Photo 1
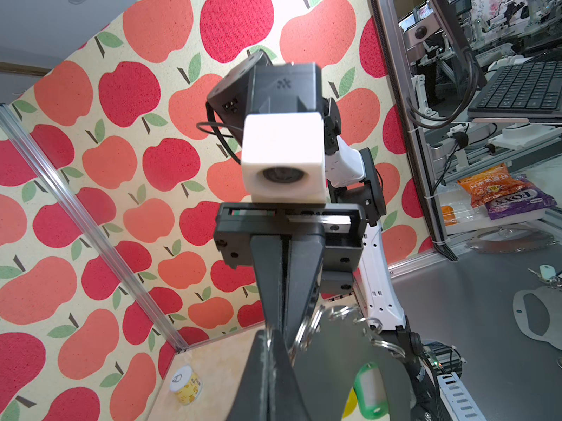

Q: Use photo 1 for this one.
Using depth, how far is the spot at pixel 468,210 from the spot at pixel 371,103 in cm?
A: around 47.5 cm
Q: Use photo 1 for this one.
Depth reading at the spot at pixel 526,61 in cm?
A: around 65.4 cm
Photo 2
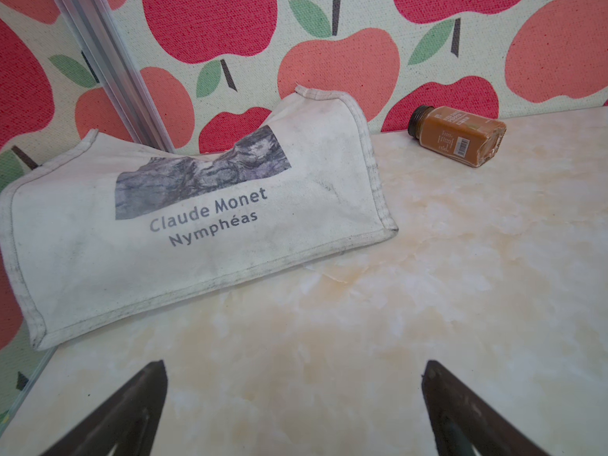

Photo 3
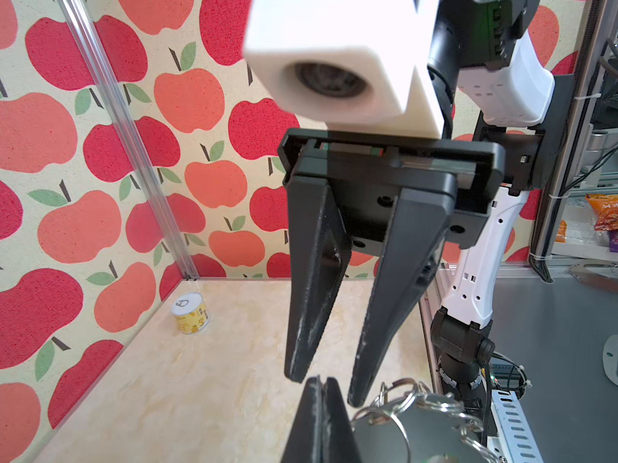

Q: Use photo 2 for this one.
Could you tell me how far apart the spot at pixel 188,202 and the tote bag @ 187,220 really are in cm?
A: around 1.5 cm
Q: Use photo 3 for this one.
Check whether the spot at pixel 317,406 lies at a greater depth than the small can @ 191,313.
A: nope
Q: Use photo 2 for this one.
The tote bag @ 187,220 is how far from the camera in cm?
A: around 23.1 cm
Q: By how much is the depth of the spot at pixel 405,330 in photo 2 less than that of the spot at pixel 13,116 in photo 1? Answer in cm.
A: 43.1 cm
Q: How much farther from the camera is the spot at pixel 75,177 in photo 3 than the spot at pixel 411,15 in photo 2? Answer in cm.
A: 30.1 cm
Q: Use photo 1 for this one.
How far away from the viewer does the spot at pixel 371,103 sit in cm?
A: around 64.0 cm
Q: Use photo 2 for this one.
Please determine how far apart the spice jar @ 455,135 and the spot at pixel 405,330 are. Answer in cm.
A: around 24.5 cm
